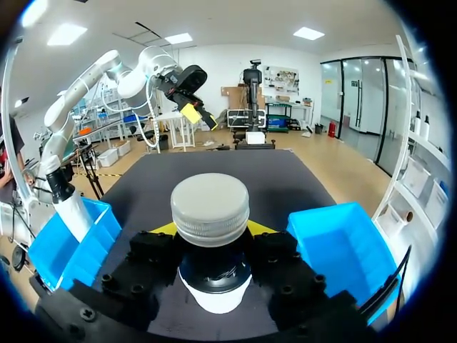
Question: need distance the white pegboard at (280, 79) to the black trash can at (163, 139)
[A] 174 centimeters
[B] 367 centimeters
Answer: B

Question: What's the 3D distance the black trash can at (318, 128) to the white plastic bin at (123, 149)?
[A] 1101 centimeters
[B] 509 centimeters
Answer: B

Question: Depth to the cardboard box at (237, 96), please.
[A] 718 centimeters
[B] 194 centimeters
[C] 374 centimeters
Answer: C

